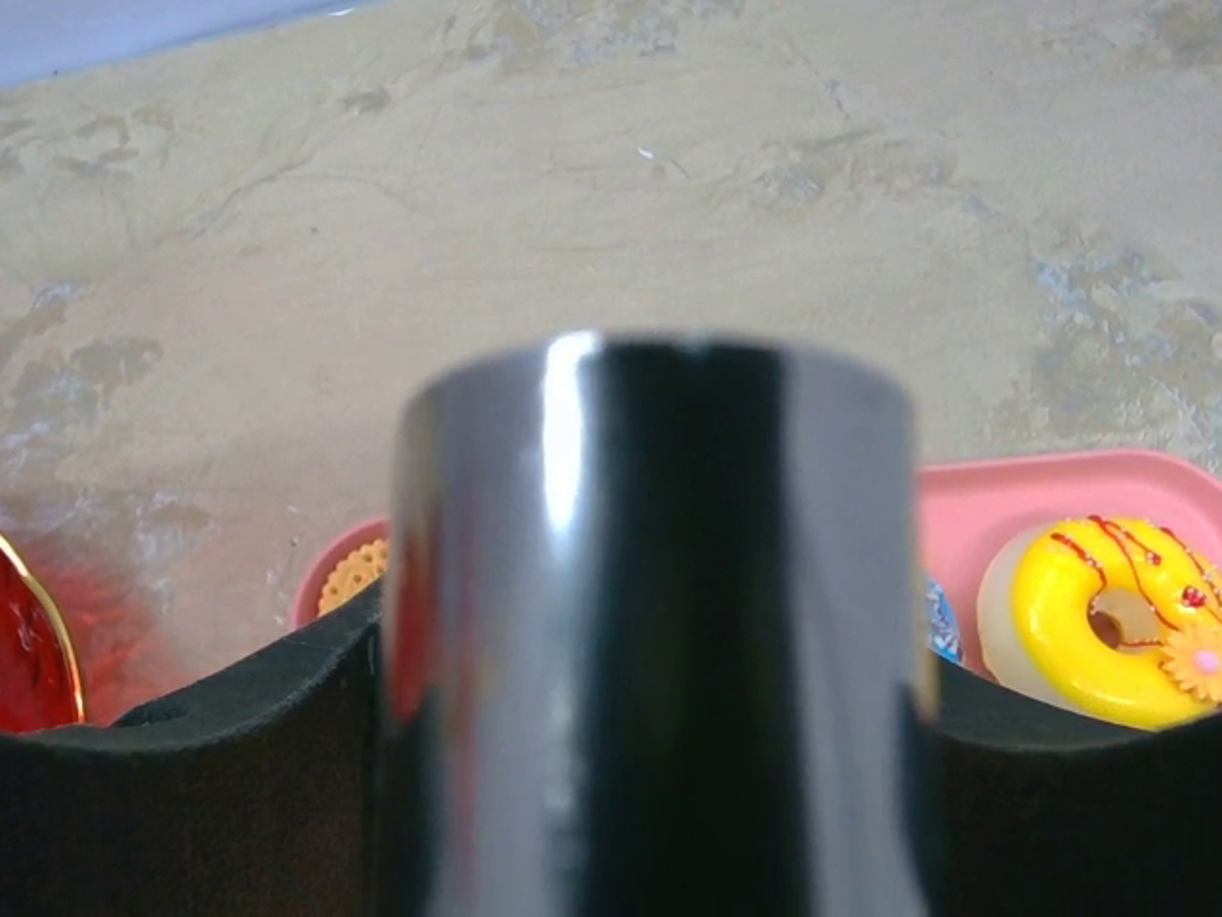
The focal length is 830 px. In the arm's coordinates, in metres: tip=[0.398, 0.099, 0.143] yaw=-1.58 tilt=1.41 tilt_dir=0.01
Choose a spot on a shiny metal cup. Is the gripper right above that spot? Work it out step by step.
Shiny metal cup: at (648, 554)
Spot straight below the gripper: (646, 716)
Offset right in the picture ≈ 0.013 m
Offset up in the picture ≈ -0.026 m, after correcting for the viewing angle (in raw pixels, the point is above the landing spot)
Picture right, in the arm's axes = (cos(yaw), sin(yaw)) = (cos(-1.58), sin(-1.58)) = (-0.009, -1.000)
Picture up, in the arm's axes = (-sin(yaw), cos(yaw)) = (1.000, -0.009)
Move = offset right × picture right + offset up × picture up = 0.013 × (-0.009, -1.000) + (-0.026) × (1.000, -0.009) = (-0.026, -0.013) m
Goal = tip + move = (0.398, 0.099) + (-0.026, -0.013) = (0.372, 0.086) m
Distance to move = √((-0.026)² + (-0.013)²) = 0.029 m
Lined up (within 0.02 m)? 0.029 ≥ 0.02, so no
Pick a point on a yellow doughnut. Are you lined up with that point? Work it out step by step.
Yellow doughnut: at (1116, 612)
Spot straight below the gripper: (646, 716)
Offset right in the picture ≈ 0.135 m
Offset up in the picture ≈ 0.020 m
Picture right, in the arm's axes = (cos(yaw), sin(yaw)) = (cos(-1.58), sin(-1.58)) = (-0.009, -1.000)
Picture up, in the arm's axes = (-sin(yaw), cos(yaw)) = (1.000, -0.009)
Move = offset right × picture right + offset up × picture up = 0.135 × (-0.009, -1.000) + 0.020 × (1.000, -0.009) = (0.019, -0.135) m
Goal = tip + move = (0.398, 0.099) + (0.019, -0.135) = (0.417, -0.036) m
Distance to move = √(0.019² + (-0.135)²) = 0.136 m
Lined up (within 0.02 m)? 0.136 ≥ 0.02, so no
